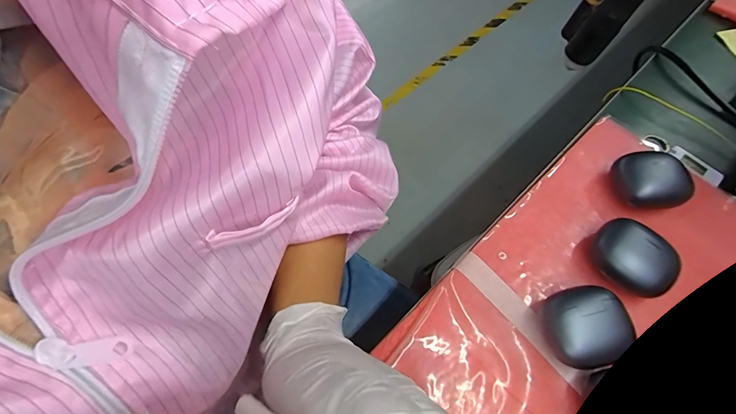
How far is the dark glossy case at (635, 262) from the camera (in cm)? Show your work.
Endpoints: (596, 232), (675, 282)
Real size ~ 6.9 cm
Apparent size = sqrt((675 - 596)**2 + (282 - 232)**2) = 93 px
Focal length ~ 370 px
Depth = focal length * real size / apparent size = 370 * 6.9 / 93 = 27.5 cm
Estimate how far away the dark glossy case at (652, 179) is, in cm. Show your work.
Endpoints: (610, 179), (693, 179)
Real size ~ 6.9 cm
Apparent size = 693 - 610 = 83 px
Depth = focal length * real size / apparent size = 370 * 6.9 / 83 = 30.8 cm
